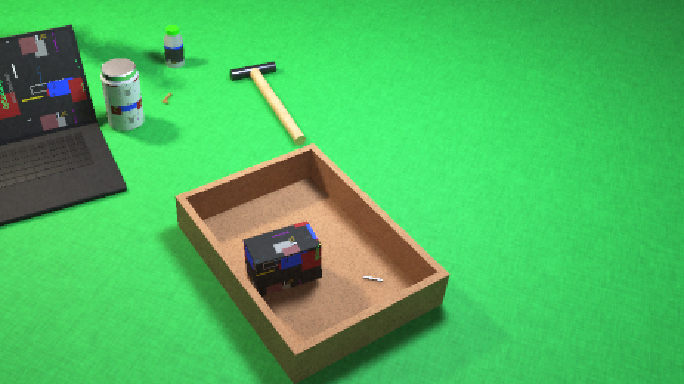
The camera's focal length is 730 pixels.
Query: What is the depth value of the box at pixel column 282, row 259? A rough figure will do. Write numbers in words.
Result: one hundred twenty centimetres
Query: The jar at pixel column 121, row 93 — depth? A rough figure will do. Write numbers in words.
Result: one hundred forty-eight centimetres
Query: How far is the hammer at pixel column 269, row 96 from where the picture was taken? A rough figure will do. Write numbers in words.
Result: one hundred sixty-four centimetres
Query: Camera distance of the point at column 551, row 368? A rough figure will do. Write numbers in words.
Result: one hundred nineteen centimetres
